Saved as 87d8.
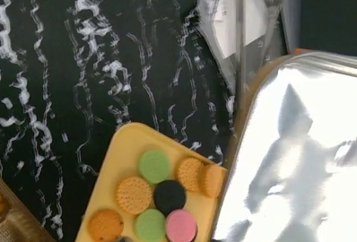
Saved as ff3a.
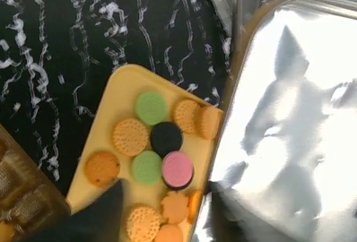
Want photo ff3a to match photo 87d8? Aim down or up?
Up.
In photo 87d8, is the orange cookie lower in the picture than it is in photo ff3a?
Yes.
